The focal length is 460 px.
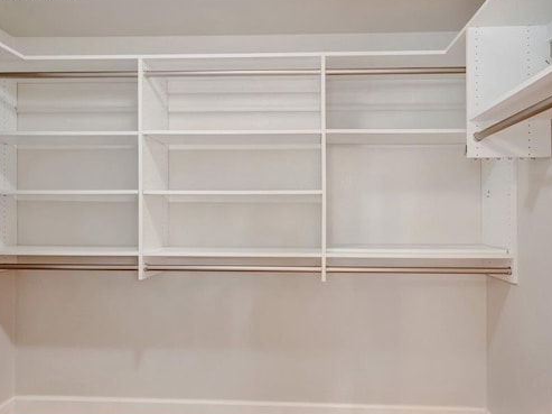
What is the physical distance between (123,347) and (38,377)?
0.57 m

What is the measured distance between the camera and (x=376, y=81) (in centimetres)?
268

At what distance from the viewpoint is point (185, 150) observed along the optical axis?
2774 mm

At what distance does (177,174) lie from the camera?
2.78 meters

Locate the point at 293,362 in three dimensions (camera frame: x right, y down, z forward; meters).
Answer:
(0.11, 0.93, 2.69)

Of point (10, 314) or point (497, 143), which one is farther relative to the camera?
point (10, 314)

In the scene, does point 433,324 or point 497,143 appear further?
point 433,324

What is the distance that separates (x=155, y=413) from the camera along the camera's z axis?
8.98 feet

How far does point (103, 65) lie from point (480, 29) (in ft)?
6.42

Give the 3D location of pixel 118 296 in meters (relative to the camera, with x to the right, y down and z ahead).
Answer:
(-0.96, 0.55, 2.81)

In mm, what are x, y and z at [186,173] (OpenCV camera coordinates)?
(-534, -199, 2776)

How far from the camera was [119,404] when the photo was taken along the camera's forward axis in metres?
2.76

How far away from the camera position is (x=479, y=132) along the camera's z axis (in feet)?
6.47

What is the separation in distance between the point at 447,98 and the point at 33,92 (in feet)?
8.15

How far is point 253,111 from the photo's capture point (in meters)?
2.75

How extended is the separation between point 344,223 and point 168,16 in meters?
1.50

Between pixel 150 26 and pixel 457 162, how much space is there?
1919 millimetres

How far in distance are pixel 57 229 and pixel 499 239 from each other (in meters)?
2.54

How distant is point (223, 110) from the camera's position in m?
2.77

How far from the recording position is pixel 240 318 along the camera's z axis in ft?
8.95
